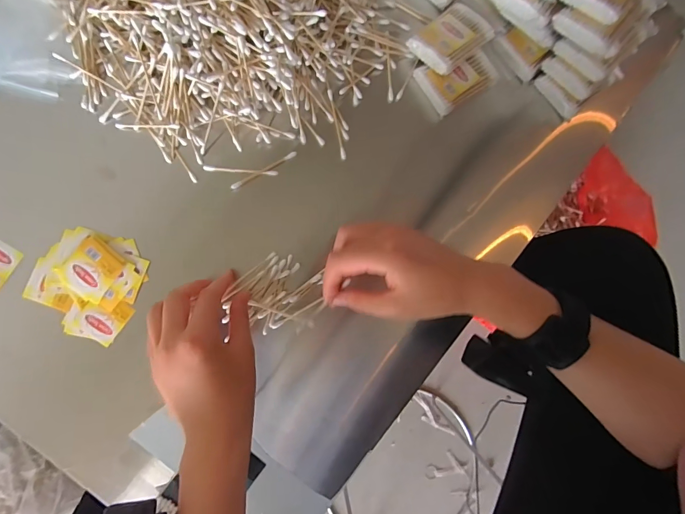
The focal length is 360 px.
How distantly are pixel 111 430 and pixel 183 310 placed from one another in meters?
0.195

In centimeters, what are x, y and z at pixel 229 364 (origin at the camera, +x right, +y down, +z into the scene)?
(-8.8, 8.3, 28.2)

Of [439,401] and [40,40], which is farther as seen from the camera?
[439,401]

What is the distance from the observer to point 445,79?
0.366 m

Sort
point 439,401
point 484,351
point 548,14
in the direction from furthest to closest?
point 439,401 > point 548,14 > point 484,351

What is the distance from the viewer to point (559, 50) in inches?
14.47

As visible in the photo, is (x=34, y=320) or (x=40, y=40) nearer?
(x=40, y=40)

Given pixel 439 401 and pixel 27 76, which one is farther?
pixel 439 401

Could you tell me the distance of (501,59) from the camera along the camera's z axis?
389 mm

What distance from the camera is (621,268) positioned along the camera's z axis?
0.368m

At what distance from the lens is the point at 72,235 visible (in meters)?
0.337

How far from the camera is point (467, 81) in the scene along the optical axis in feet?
1.218

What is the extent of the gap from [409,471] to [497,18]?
870 mm

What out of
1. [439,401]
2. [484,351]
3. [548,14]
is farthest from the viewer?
[439,401]

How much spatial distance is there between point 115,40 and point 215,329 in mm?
293

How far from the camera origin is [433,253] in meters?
0.267

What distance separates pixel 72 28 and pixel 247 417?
38.0cm

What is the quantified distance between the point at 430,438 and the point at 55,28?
3.089ft

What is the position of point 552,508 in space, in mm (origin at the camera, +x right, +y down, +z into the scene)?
(206, 247, 365)

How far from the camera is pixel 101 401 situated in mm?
385

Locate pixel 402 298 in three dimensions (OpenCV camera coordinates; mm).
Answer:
(45, 31, 274)

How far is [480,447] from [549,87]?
761mm

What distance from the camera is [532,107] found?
17.08 inches
